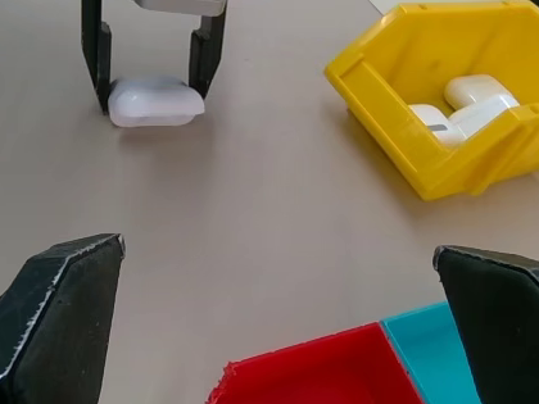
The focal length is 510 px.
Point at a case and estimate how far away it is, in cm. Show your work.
Pixel: (157, 104)
Edges: (108, 103), (203, 100)
Size in pixels = √((203 − 108)² + (103 − 100)²) = 95 px
Physical size ≈ 5.8 cm
Distance = focal length × physical size / size in pixels = 510 × 5.8 / 95 = 31.1 cm
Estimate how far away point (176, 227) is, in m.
0.276
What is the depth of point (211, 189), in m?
0.301
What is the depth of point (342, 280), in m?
0.279
